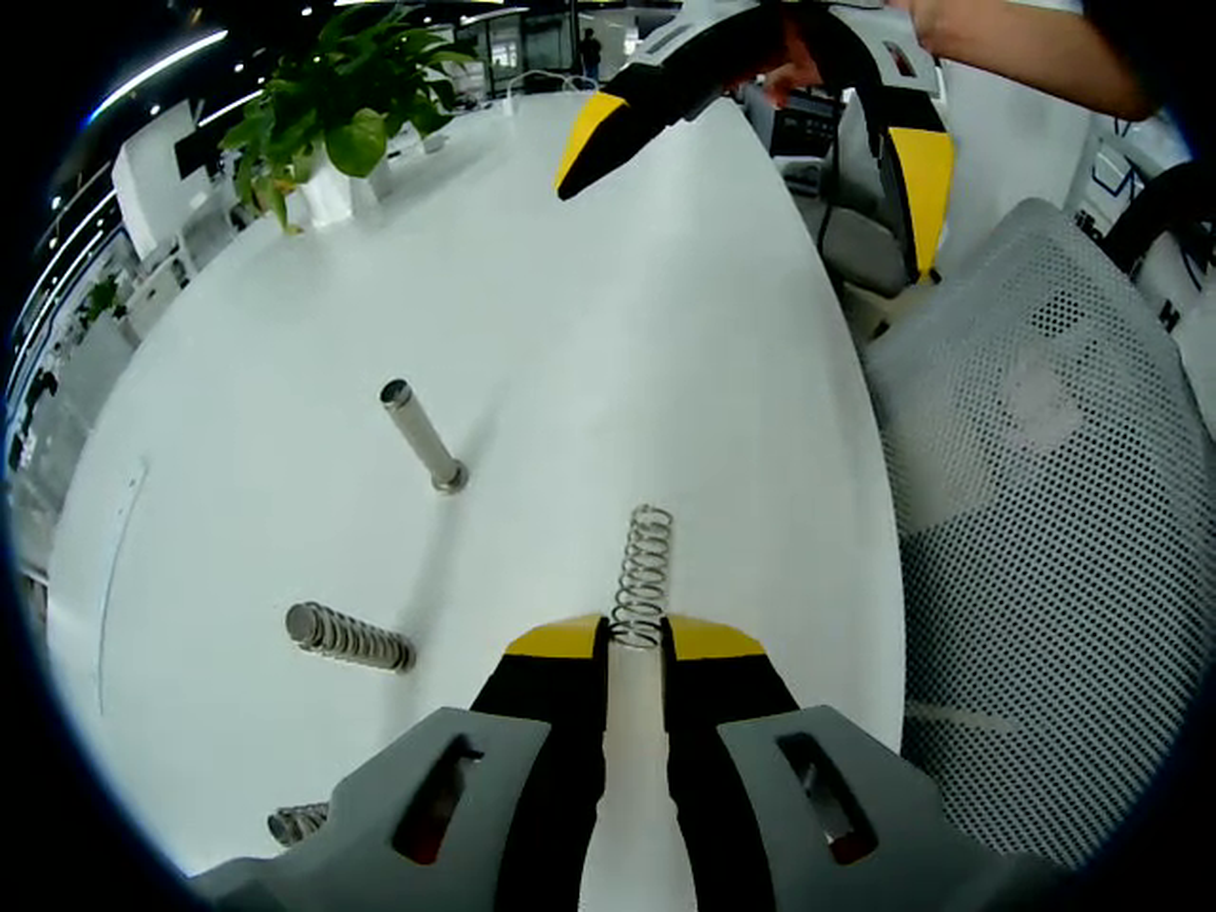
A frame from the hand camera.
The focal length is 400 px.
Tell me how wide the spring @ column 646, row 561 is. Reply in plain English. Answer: From the image, the width of the spring @ column 646, row 561 is estimated at 0.7 inches.
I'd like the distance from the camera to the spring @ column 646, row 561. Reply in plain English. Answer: In this image, the depth of the spring @ column 646, row 561 is roughly 5.8 inches.
